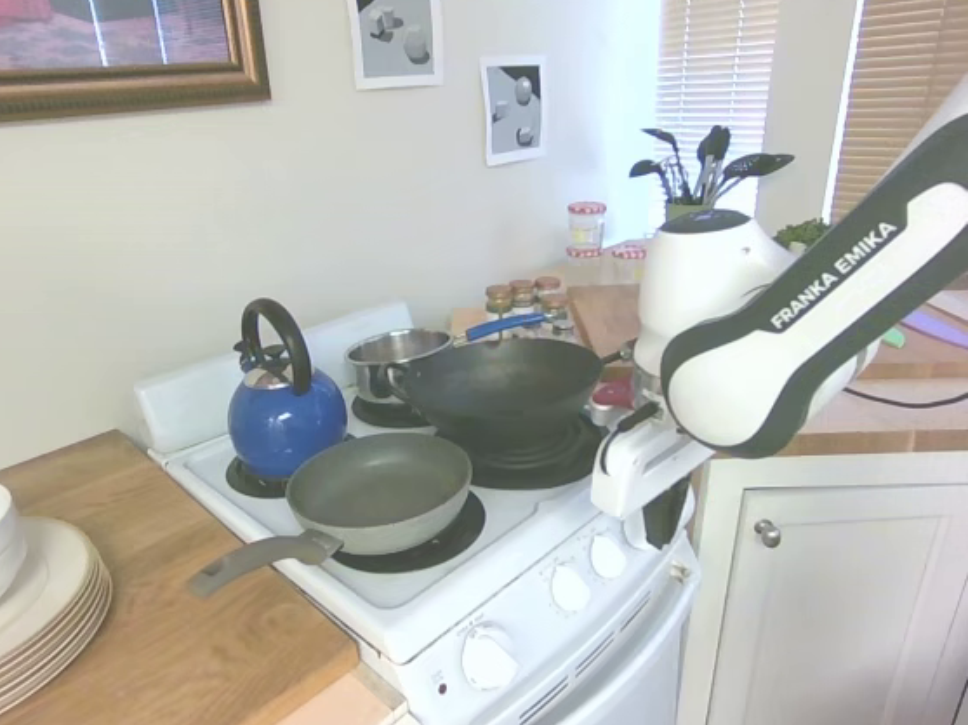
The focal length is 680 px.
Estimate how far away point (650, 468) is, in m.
0.606
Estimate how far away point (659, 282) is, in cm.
54.9
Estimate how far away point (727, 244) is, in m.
0.512
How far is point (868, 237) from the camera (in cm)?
36.6
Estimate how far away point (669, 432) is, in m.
0.601
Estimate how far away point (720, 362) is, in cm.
44.0
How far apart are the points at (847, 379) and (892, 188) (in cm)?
16.4
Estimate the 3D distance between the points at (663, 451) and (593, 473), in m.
0.066
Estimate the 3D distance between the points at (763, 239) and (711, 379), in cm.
14.5
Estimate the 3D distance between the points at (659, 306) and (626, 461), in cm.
13.3
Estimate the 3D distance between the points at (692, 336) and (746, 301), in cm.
6.3
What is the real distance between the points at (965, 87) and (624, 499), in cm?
37.2
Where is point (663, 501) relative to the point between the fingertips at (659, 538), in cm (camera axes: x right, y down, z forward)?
-1.5, -4.9, -5.2
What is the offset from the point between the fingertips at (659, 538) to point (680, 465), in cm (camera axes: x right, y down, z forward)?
-0.8, -8.8, -7.6
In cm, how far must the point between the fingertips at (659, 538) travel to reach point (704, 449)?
11.7
